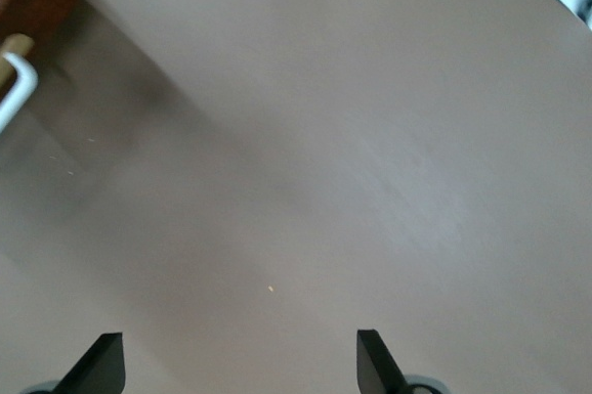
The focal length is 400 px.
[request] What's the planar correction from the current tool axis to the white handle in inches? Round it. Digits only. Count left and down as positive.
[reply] [9, -5]
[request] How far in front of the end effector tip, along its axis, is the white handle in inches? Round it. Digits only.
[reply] 10
